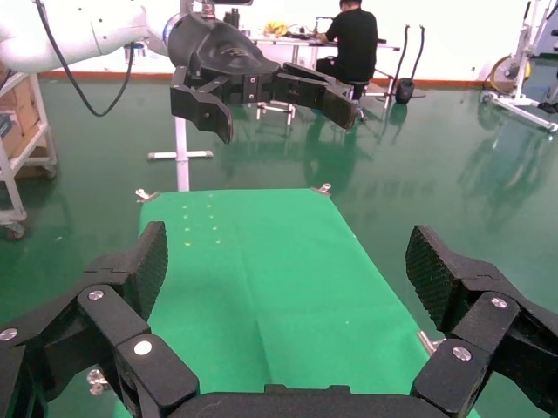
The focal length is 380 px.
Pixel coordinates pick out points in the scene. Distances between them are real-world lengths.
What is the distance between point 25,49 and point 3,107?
1675mm

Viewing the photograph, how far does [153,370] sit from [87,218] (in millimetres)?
2145

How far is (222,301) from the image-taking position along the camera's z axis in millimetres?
833

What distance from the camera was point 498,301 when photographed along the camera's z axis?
0.102 metres

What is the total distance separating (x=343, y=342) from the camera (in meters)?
0.754

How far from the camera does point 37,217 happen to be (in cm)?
195.1

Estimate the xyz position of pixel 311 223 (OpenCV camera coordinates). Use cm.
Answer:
(9.3, 4.2, 109.8)

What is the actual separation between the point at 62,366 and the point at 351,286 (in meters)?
0.840

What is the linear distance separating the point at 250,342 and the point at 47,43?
0.606 m

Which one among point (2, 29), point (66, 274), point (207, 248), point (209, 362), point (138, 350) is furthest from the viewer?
point (66, 274)

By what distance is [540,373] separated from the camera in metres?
0.095

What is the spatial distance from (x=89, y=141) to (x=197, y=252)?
88.91 inches

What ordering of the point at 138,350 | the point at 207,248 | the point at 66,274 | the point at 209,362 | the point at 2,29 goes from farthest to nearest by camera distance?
the point at 66,274 → the point at 207,248 → the point at 209,362 → the point at 2,29 → the point at 138,350

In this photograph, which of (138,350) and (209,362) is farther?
(209,362)

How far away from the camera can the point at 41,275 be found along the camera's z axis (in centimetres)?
161.1

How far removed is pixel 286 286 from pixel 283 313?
78 mm

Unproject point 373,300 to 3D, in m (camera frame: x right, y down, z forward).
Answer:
(0.211, 0.204, 0.857)

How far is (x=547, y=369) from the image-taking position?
9.3 cm

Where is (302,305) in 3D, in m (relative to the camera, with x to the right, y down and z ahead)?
(0.052, 0.212, 0.836)

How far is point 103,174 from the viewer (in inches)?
93.20

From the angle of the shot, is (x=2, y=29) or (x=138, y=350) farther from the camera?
(x=2, y=29)

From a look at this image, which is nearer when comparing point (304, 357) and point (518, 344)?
point (518, 344)

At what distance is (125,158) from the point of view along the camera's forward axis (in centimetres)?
258.4
